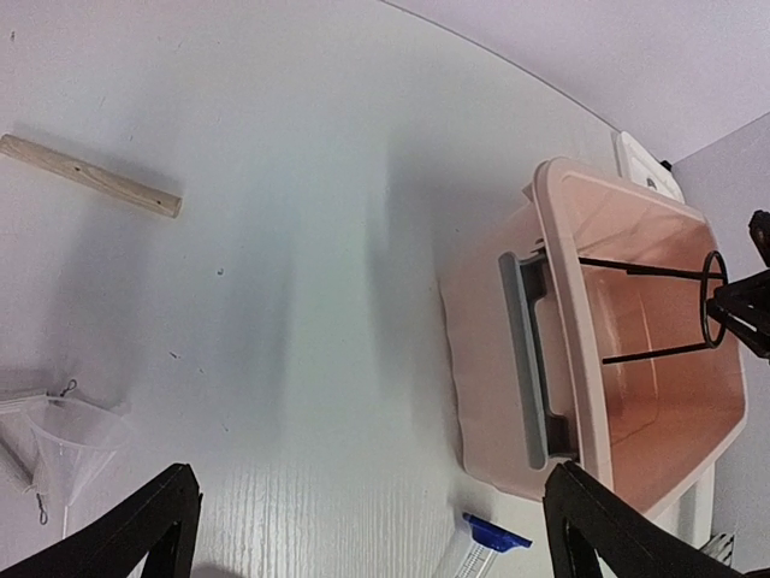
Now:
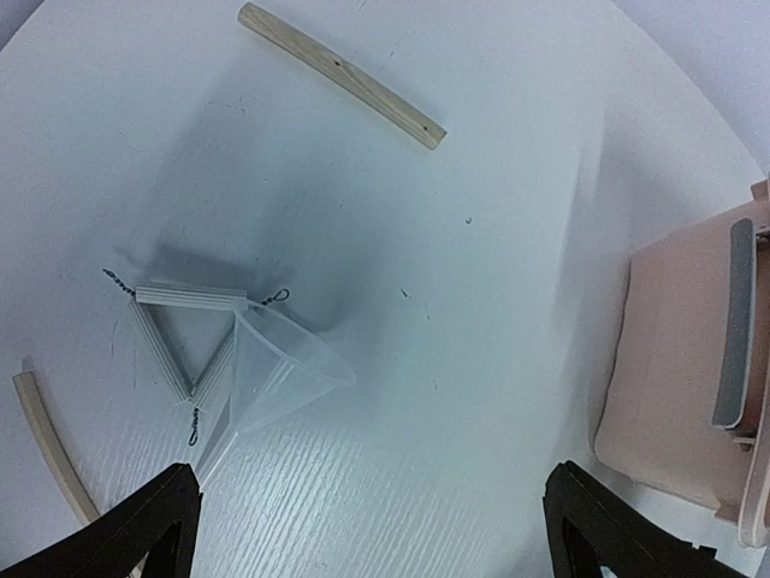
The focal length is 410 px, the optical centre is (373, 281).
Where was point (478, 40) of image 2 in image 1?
[214, 93]
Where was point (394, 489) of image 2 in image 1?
[221, 528]
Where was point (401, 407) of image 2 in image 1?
[199, 455]
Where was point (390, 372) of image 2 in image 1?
[179, 427]
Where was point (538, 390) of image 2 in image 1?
[337, 406]
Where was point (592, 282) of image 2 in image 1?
[373, 286]
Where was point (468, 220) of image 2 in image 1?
[220, 272]
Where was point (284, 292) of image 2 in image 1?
[72, 382]
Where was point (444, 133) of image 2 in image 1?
[178, 199]
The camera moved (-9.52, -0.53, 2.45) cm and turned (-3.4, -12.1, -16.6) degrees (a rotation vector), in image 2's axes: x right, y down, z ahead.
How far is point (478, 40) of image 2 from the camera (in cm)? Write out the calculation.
Same point in image 1: (214, 93)
Lens distortion: too large to triangulate
Depth ≈ 26.9 cm
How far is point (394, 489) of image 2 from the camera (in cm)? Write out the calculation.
Same point in image 1: (221, 528)
Lens distortion: too large to triangulate
Depth ≈ 20.9 cm
